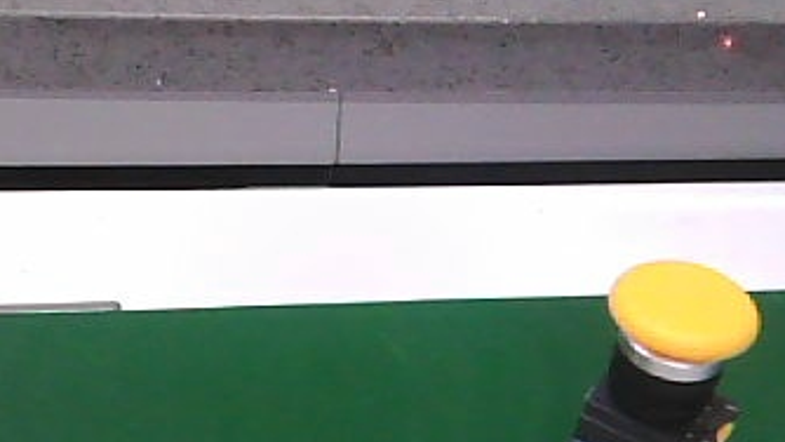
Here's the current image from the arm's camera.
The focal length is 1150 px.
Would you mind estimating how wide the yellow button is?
3.8 centimetres
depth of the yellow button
30.1 centimetres
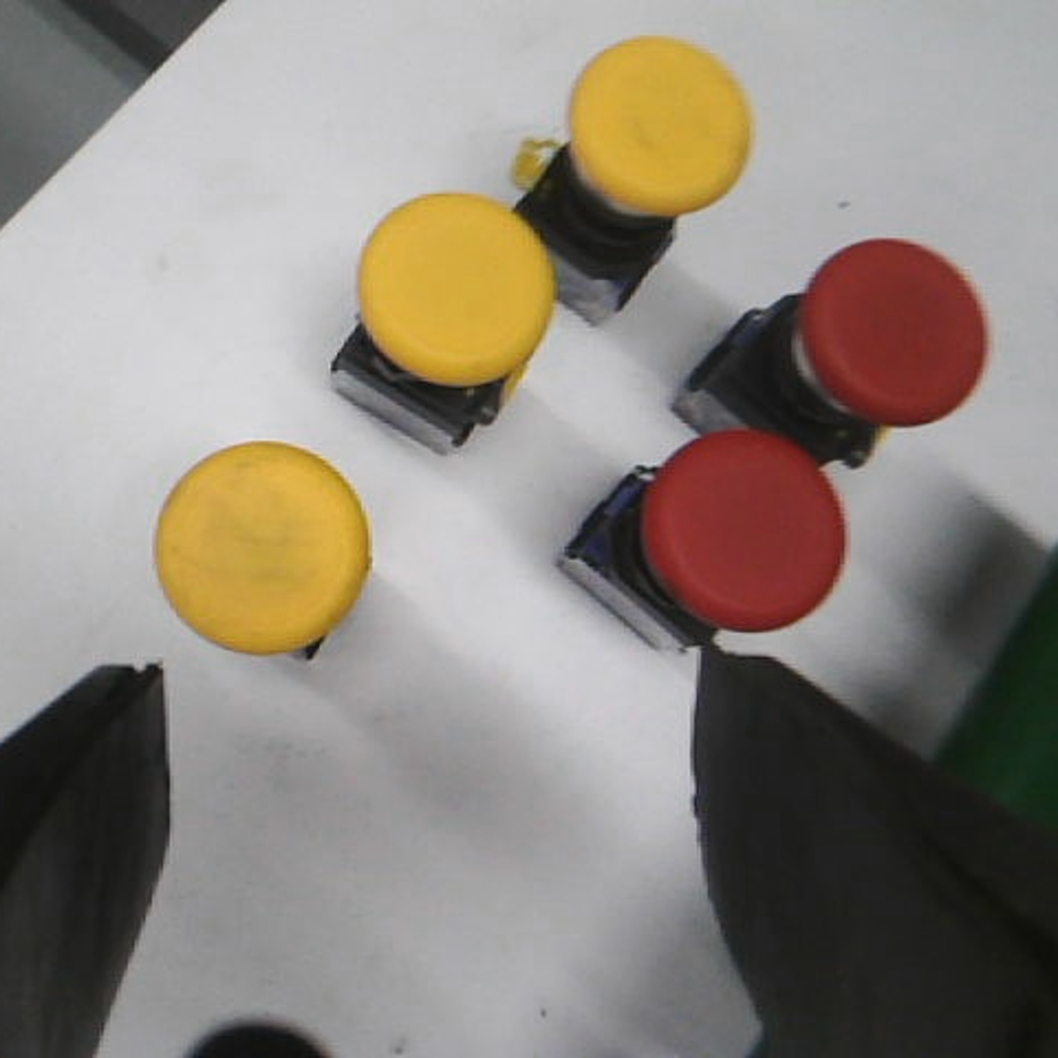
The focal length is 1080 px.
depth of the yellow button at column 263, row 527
19.1 centimetres
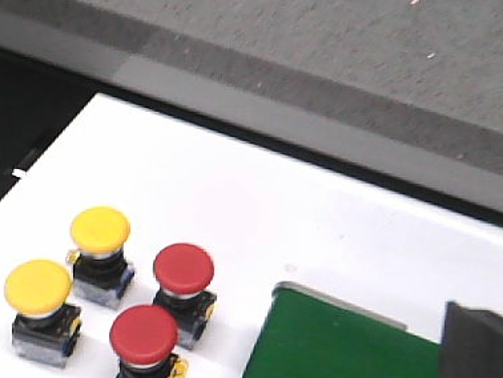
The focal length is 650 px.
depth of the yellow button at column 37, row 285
37.8 centimetres
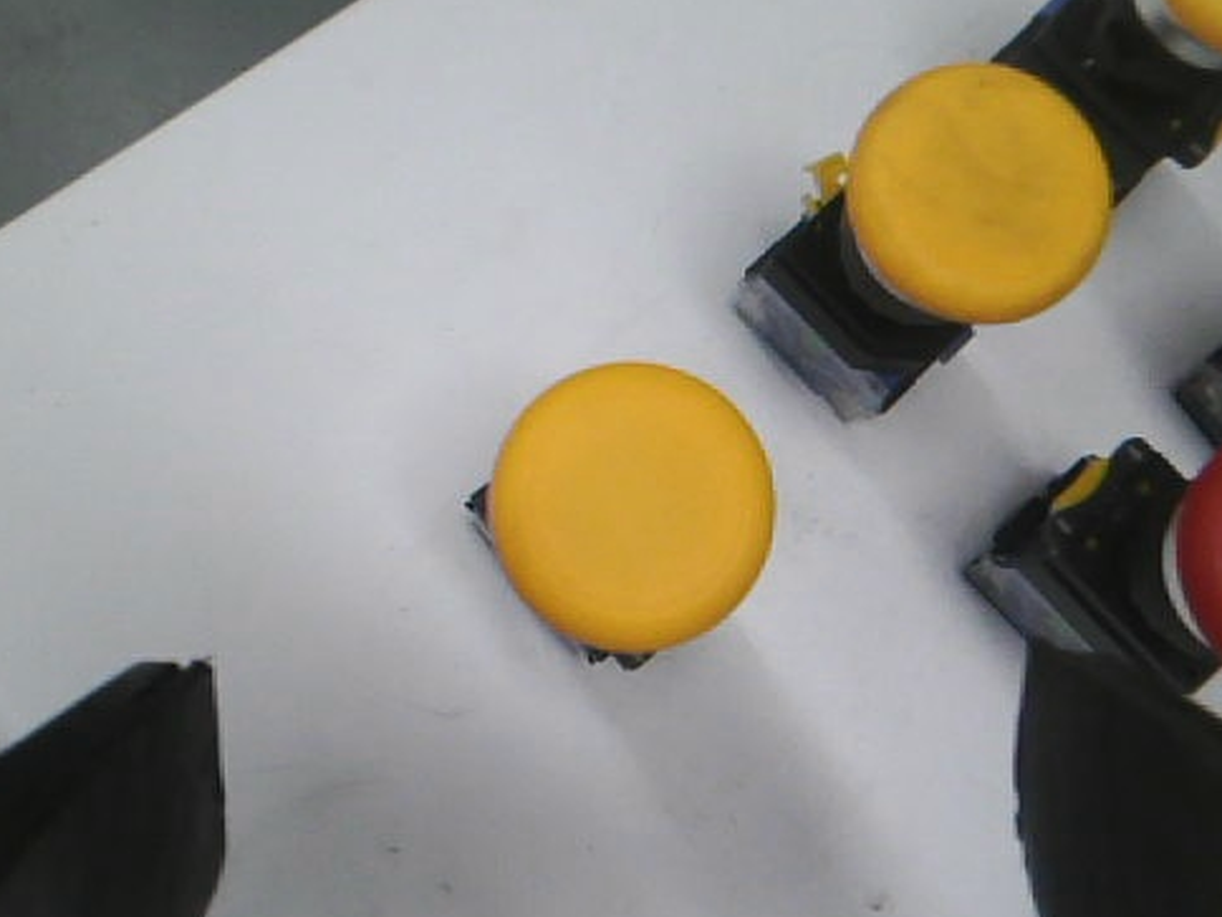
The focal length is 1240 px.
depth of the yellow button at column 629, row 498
16.1 centimetres
